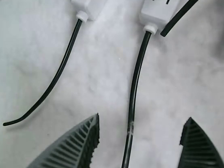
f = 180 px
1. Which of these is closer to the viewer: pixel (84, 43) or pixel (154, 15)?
Pixel (154, 15) is closer.
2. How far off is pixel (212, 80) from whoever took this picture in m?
0.15 m from the camera.
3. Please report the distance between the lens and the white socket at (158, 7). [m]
That's 0.14 m.
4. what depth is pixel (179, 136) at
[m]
0.15 m from the camera.
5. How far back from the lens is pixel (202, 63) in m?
Roughly 0.15 m from the viewpoint.
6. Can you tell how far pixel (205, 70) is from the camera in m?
Somewhere near 0.15 m.
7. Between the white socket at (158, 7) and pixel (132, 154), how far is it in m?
Straight line: 0.12 m.
